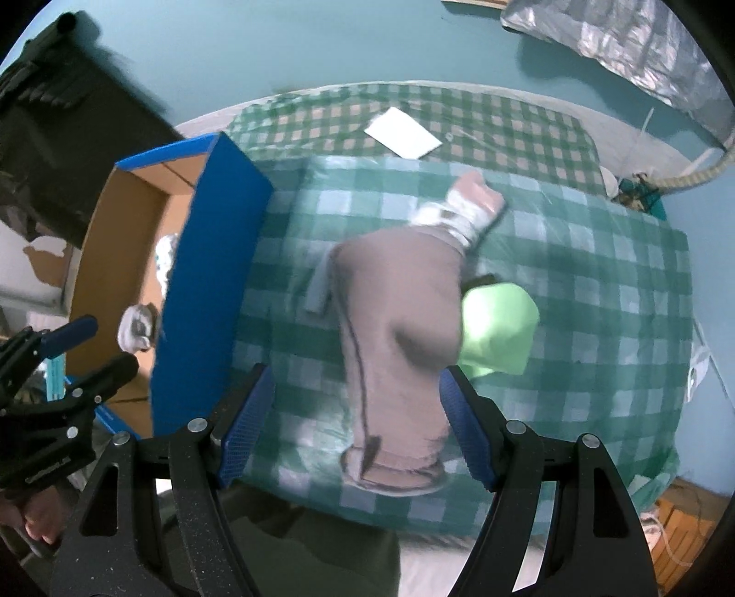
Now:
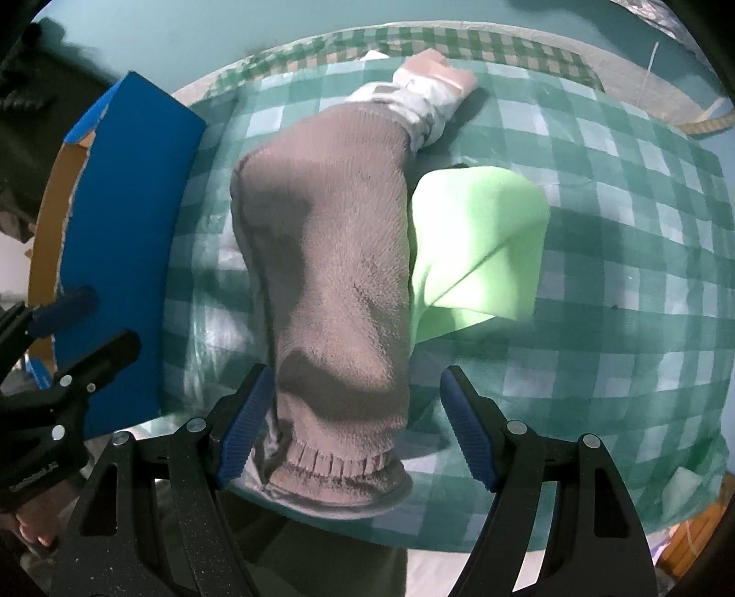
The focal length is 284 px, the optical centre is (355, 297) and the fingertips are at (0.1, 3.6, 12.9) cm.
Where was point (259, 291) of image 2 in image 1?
[354, 353]
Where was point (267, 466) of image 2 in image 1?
[361, 468]
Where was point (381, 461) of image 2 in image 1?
[435, 458]
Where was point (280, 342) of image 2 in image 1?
[372, 389]
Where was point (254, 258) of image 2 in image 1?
[349, 329]
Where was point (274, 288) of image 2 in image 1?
[369, 352]
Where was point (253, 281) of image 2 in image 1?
[348, 345]
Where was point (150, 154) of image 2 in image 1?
[234, 215]
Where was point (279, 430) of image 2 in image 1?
[367, 442]
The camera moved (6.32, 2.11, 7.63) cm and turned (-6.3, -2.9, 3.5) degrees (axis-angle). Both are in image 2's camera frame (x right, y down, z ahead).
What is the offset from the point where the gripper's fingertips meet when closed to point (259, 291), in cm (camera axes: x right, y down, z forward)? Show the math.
Same point in image 1: (354, 353)
Lens distortion: small
Without the rotation = (354, 353) rotated by (6.3, 2.9, -3.5) degrees = (371, 321)
Disparity in x = 371 - 259 = 112 px
Pixels from centre = 371 - 355 = 16 px
Depth = (focal length * move right - pixels from centre * move ahead) / disparity = (284 * 6.32 - 16 * 7.63) / 112 = (1794.88 - 122.08) / 112 = 1672.8 / 112 = 14.9 cm
Right of the camera: about -5.3 cm
Down from the camera: about -0.3 cm
Offset = (right, down, depth) - fingertips = (-5.3, -0.3, 14.9) - (0.1, 3.6, 12.9) = (-5.4, -3.9, 2.0) cm
Would the fingertips close on that exact spot? no
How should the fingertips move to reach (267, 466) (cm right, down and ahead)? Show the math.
Same point in image 1: (361, 468)
Lens distortion: too large to triangulate
Estimated depth: about 11.3 cm
Right of the camera: about -4.2 cm
Down from the camera: about 8.1 cm
Offset = (right, down, depth) - fingertips = (-4.2, 8.1, 11.3) - (0.1, 3.6, 12.9) = (-4.3, 4.5, -1.6) cm
Would the fingertips close on that exact spot? no
